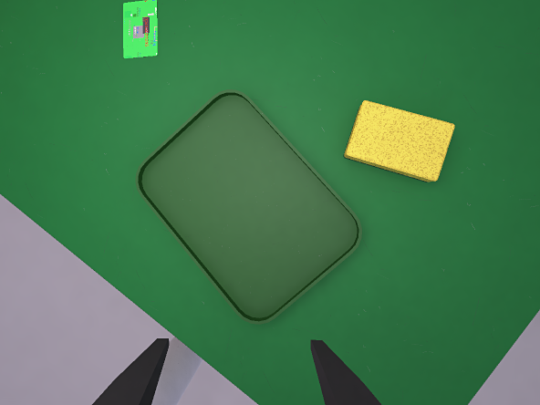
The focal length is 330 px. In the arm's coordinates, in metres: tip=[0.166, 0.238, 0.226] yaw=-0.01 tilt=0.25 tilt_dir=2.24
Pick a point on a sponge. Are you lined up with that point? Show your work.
Sponge: at (399, 141)
Going straight down, the gripper lands at: (277, 248)
Gap right in the image ≈ 0.150 m
Gap up in the image ≈ 0.141 m
Image right, in the arm's axes = (cos(yaw), sin(yaw)) = (cos(-0.01), sin(-0.01)) = (1.000, -0.010)
Image up, in the arm's axes = (-sin(yaw), cos(yaw)) = (0.010, 1.000)
Move = gap right × image right + gap up × image up = 0.150 × (1.000, -0.010) + 0.141 × (0.010, 1.000) = (0.151, 0.139) m
Goal = tip + move = (0.166, 0.238) + (0.151, 0.139) = (0.317, 0.377) m
Distance to move = √(0.151² + 0.139²) = 0.205 m
Lined up (within 0.02 m)? 0.205 ≥ 0.02, so no
